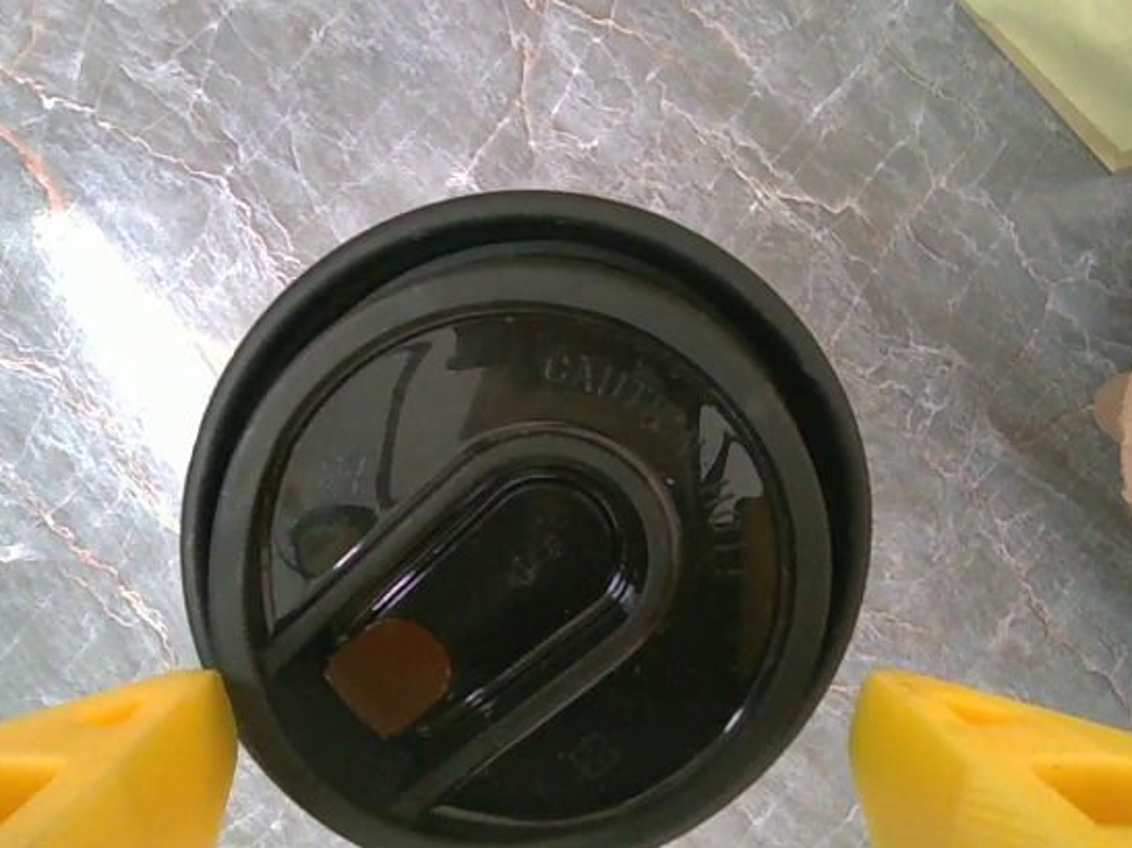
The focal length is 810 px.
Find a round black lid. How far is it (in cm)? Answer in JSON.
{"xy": [524, 513], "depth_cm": 9.6}
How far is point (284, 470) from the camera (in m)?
0.10
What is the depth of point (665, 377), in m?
0.09
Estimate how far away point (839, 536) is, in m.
0.10
